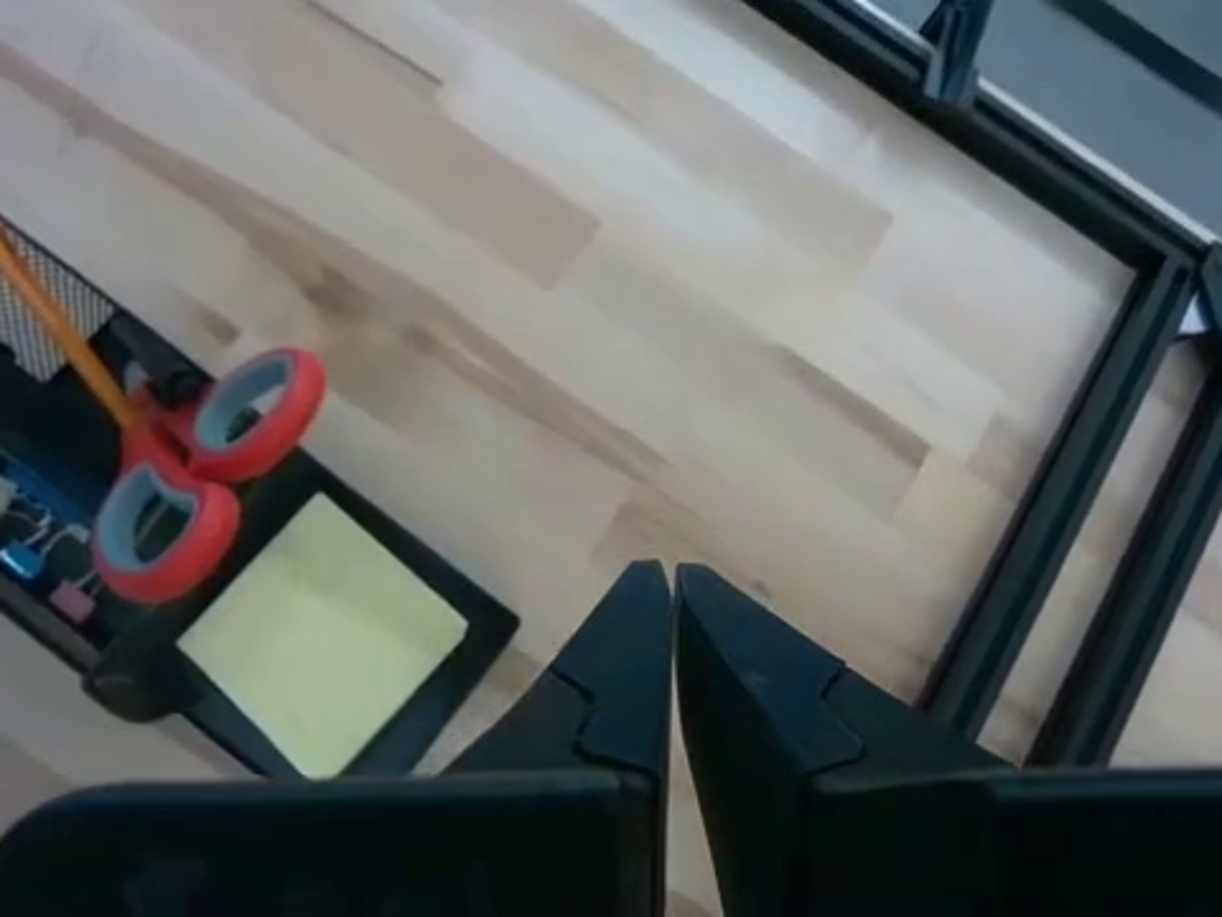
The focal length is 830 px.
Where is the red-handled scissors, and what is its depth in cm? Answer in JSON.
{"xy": [192, 454], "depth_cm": 21.8}
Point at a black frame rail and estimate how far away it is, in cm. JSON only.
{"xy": [1192, 276], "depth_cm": 39.4}
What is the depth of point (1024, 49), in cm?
159.7
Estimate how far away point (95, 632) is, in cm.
31.8
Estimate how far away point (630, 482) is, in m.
0.360
